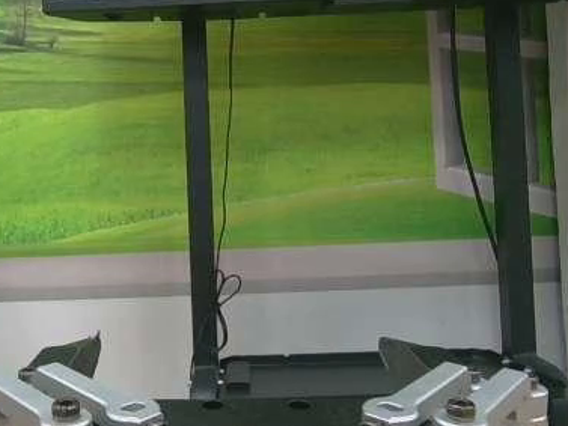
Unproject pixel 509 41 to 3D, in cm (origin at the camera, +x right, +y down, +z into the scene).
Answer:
(37.1, -28.5, 102.4)

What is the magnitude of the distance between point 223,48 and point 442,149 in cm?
45.1

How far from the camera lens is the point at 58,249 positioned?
3.603ft

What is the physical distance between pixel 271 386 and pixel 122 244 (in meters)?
0.418

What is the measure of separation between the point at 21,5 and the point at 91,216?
0.441 meters

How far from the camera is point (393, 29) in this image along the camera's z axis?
1137 millimetres

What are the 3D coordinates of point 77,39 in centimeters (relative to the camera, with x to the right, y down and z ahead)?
(-40.3, -33.9, 110.8)

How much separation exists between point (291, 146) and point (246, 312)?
1.065ft

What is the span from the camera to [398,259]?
112.9 cm

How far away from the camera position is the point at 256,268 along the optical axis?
1.117 meters

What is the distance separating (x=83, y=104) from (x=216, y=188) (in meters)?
0.307

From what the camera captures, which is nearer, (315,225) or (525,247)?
(525,247)

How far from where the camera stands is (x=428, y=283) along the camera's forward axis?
3.714 feet

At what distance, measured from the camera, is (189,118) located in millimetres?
979

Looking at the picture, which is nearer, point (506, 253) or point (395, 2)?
point (395, 2)

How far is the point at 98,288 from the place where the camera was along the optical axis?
1.101m

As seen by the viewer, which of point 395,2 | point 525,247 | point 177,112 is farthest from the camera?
point 177,112

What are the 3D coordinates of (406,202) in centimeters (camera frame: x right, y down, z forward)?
(22.3, -2.0, 113.2)

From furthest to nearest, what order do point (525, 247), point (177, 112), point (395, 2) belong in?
1. point (177, 112)
2. point (525, 247)
3. point (395, 2)

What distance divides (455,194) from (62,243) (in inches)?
29.51

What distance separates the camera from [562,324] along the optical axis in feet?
3.704

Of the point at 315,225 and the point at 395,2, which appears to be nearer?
the point at 395,2

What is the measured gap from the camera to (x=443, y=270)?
1.134m
